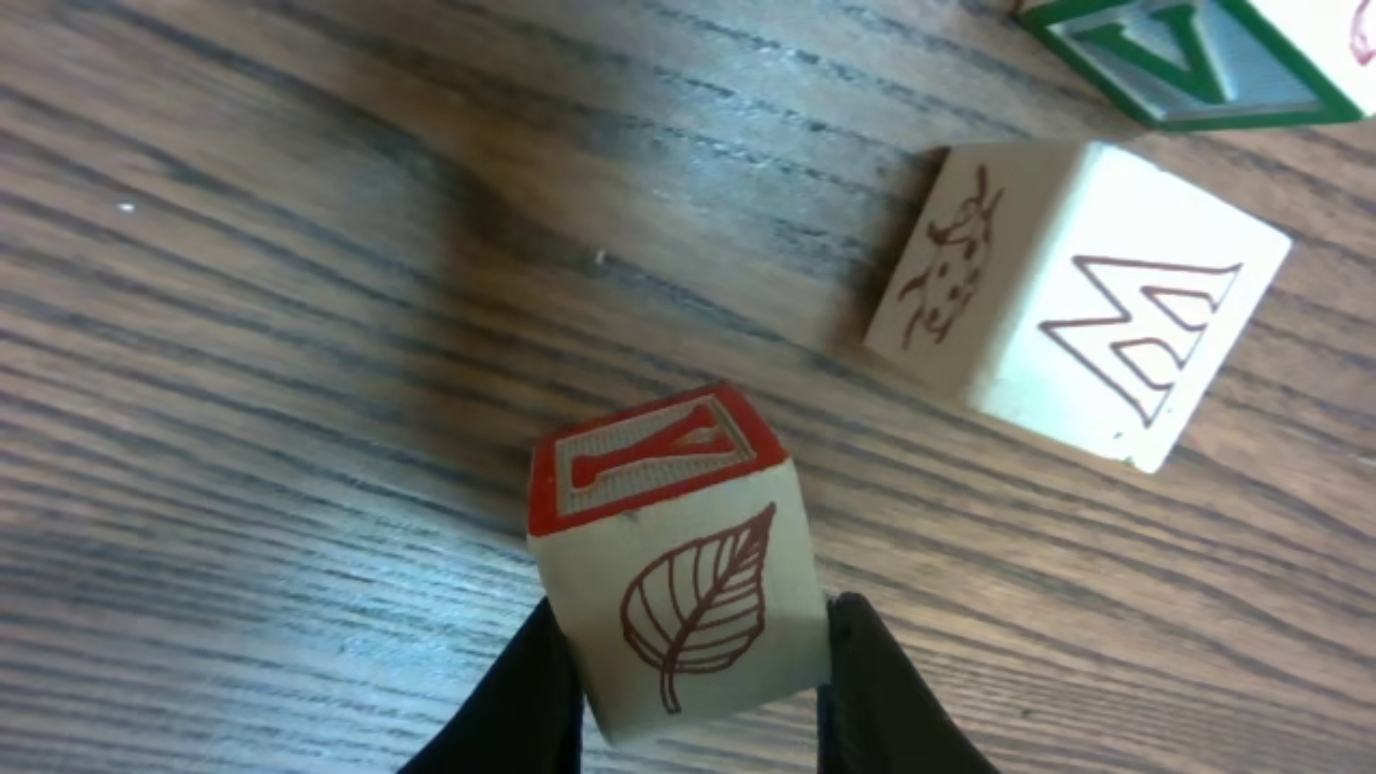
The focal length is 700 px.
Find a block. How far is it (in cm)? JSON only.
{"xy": [1086, 271], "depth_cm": 7.5}
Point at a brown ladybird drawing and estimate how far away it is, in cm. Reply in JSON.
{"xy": [942, 287], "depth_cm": 8.7}
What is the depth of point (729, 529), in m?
0.073
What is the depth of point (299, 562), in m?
0.099
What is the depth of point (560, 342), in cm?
9.6
